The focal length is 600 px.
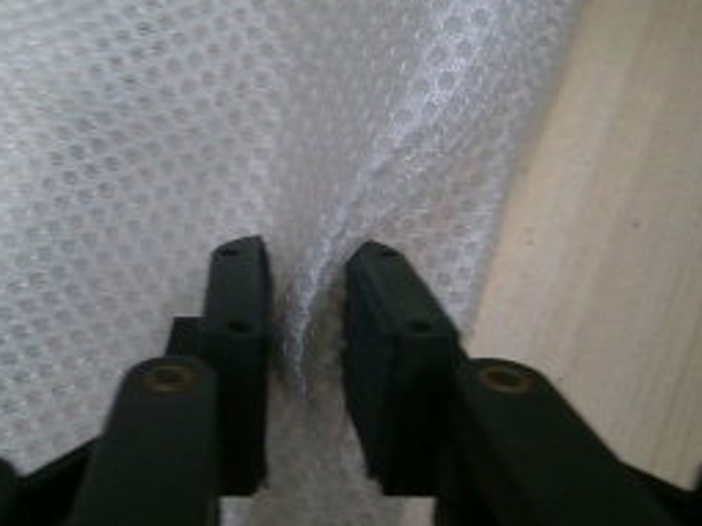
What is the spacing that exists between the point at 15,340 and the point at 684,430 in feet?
0.419

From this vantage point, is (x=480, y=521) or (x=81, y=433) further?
(x=81, y=433)

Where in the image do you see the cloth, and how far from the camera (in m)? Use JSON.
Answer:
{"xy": [20, 166], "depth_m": 0.110}

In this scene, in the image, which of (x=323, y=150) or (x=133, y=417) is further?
(x=323, y=150)

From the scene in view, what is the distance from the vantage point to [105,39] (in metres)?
0.116

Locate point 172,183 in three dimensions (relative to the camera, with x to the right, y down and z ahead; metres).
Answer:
(-0.033, -0.015, 0.107)

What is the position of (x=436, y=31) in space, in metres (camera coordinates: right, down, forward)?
(0.013, -0.037, 0.101)

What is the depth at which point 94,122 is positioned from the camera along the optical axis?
4.38 inches

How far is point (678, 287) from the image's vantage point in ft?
0.417

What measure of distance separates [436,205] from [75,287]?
0.068m

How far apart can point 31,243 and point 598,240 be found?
4.39 inches

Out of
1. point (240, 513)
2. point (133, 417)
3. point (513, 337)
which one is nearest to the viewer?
point (133, 417)

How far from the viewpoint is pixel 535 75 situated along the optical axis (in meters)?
0.117

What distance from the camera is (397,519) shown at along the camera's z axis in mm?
97

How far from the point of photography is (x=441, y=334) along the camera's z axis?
0.077 meters

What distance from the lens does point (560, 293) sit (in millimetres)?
123

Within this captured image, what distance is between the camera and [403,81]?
0.100m

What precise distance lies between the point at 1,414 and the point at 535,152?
0.371ft
